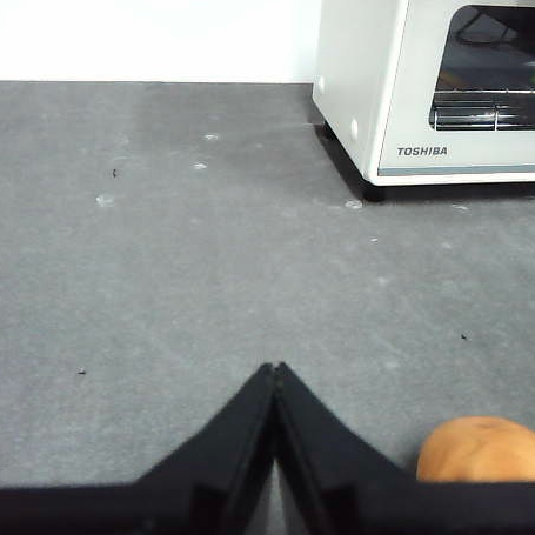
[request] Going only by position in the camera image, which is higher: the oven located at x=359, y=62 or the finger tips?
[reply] the oven located at x=359, y=62
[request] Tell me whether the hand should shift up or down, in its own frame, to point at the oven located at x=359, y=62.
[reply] up
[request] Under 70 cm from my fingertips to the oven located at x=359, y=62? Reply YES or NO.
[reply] YES
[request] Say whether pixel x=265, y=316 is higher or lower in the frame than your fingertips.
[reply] higher
